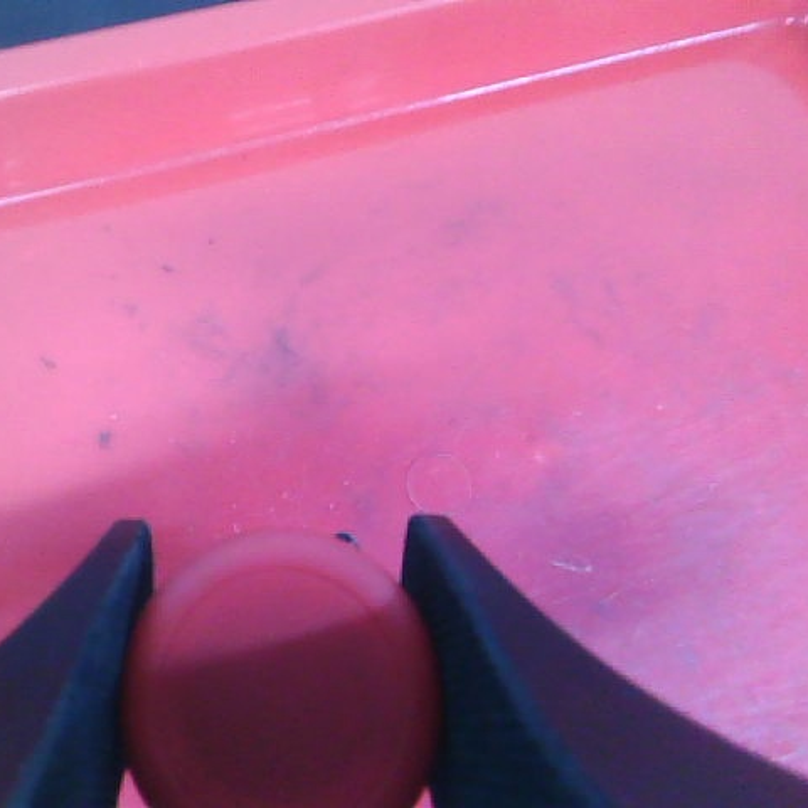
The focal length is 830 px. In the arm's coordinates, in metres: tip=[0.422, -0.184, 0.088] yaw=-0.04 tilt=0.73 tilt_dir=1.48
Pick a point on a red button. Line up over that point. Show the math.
Red button: pixel (281, 682)
Where the gripper would land: (287, 573)
Error right in the image ≈ -0.002 m
Error up in the image ≈ -0.014 m
Image right, in the arm's axes = (cos(yaw), sin(yaw)) = (cos(-0.04), sin(-0.04)) = (0.999, -0.040)
Image up, in the arm's axes = (-sin(yaw), cos(yaw)) = (0.040, 0.999)
Move = error right × image right + error up × image up = -0.002 × (0.999, -0.040) + (-0.014) × (0.040, 0.999) = (-0.003, -0.014) m
New position = tip + move = (0.422, -0.184) + (-0.003, -0.014) = (0.419, -0.198) m
Length of the move = √((-0.003)² + (-0.014)²) = 0.014 m
Lined up before moving (within 0.02 m)? 0.014 < 0.02, so yes
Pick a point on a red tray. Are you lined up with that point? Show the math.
Red tray: pixel (330, 265)
Where the gripper would land: (287, 573)
Error right in the image ≈ 0.018 m
Error up in the image ≈ 0.095 m
Image right, in the arm's axes = (cos(yaw), sin(yaw)) = (cos(-0.04), sin(-0.04)) = (0.999, -0.040)
Image up, in the arm's axes = (-sin(yaw), cos(yaw)) = (0.040, 0.999)
Move = error right × image right + error up × image up = 0.018 × (0.999, -0.040) + 0.095 × (0.040, 0.999) = (0.022, 0.094) m
New position = tip + move = (0.422, -0.184) + (0.022, 0.094) = (0.444, -0.090) m
Length of the move = √(0.022² + 0.094²) = 0.097 m
Lined up (within 0.02 m)? 0.097 ≥ 0.02, so no
